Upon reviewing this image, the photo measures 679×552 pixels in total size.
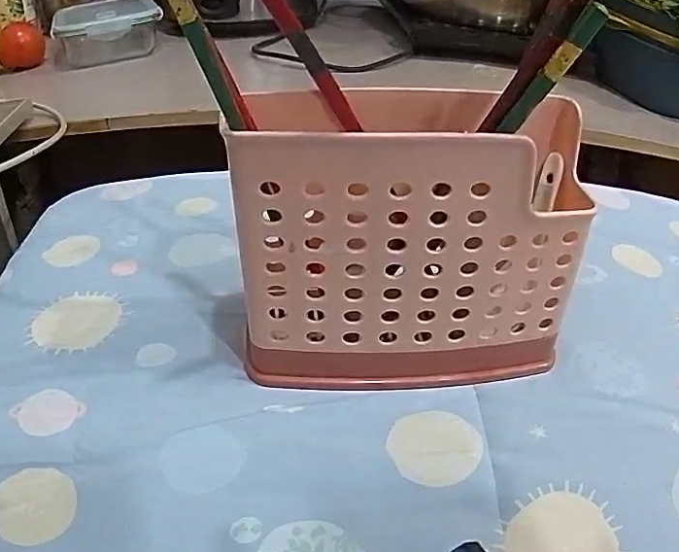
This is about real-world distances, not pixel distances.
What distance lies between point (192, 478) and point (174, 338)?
0.107 meters

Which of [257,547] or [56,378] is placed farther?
[56,378]

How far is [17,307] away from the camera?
1.222ft

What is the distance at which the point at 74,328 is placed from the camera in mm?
355

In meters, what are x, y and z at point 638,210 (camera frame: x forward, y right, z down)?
(0.528, 0.293, -0.073)

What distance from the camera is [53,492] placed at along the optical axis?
253mm

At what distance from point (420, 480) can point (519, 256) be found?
4.70 inches

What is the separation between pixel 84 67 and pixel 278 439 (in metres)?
0.642

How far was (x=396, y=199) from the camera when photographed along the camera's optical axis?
0.263 meters

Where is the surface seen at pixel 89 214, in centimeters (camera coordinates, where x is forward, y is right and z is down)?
(48.1, -21.1, -5.8)

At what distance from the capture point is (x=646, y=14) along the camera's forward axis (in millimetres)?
641

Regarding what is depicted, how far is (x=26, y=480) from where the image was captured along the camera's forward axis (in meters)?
0.256

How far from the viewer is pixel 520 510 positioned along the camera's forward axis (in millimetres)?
262

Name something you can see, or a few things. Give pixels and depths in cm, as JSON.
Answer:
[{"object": "pale spoon handle", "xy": [551, 182], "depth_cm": 33.0}, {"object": "blue planet cloth", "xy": [194, 525], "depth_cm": 24.7}]

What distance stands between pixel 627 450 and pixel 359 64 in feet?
1.826

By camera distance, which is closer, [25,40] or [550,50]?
[550,50]

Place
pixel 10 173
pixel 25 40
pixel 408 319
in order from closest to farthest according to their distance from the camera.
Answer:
1. pixel 408 319
2. pixel 10 173
3. pixel 25 40

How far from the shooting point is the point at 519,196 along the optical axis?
0.881 ft
